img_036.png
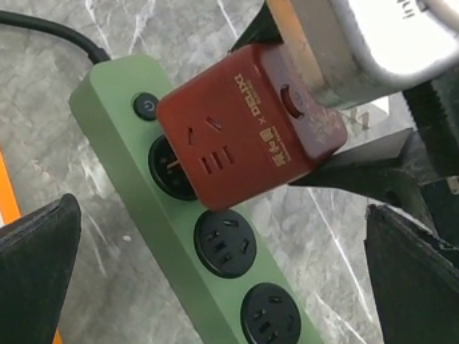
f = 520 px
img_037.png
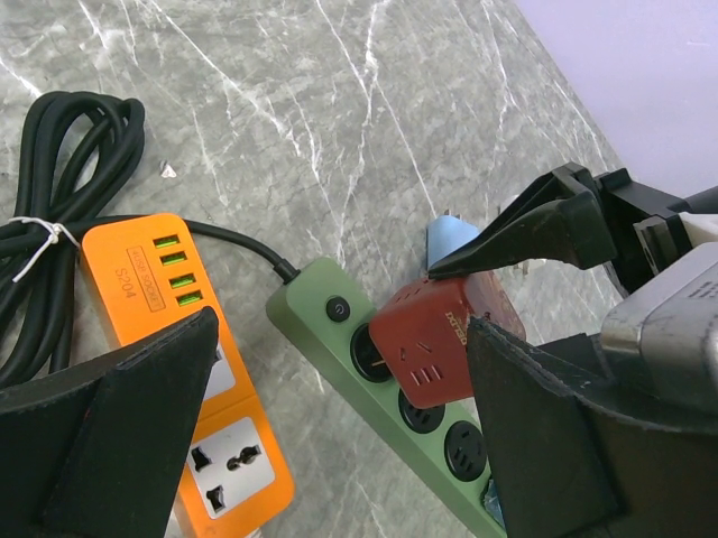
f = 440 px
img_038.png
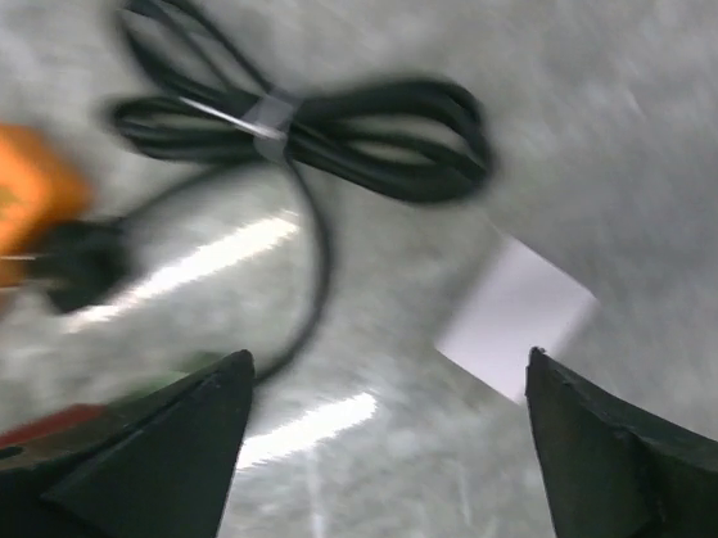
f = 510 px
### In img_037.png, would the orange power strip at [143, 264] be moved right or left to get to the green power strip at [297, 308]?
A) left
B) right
B

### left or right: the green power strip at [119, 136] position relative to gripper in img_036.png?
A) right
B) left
B

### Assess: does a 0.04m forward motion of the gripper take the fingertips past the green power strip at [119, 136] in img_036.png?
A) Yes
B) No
B

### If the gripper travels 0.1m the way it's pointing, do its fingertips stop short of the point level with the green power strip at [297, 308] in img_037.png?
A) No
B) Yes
A

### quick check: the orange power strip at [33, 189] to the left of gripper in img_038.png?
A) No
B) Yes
B

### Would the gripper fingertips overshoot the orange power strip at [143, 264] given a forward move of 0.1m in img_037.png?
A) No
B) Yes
B

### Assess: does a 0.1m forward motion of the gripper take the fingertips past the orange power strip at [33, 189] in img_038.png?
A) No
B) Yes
B

